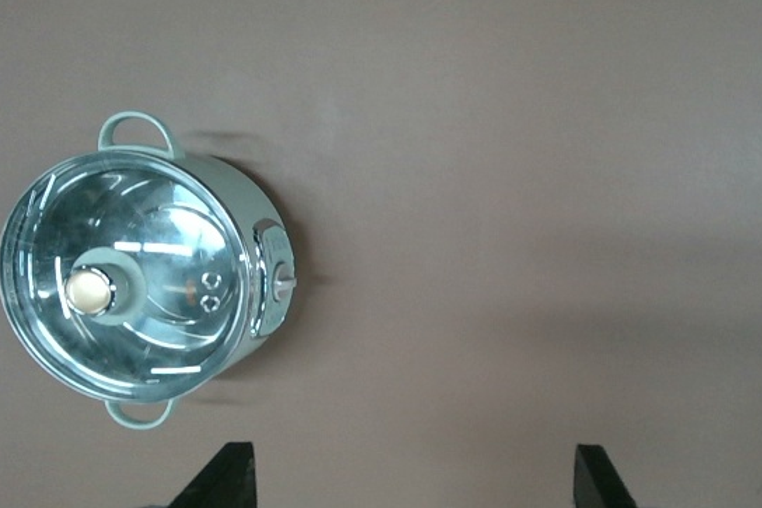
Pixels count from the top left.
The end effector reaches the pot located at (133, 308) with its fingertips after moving twenty-seven centimetres to the left, zero centimetres up and thirty-one centimetres forward.
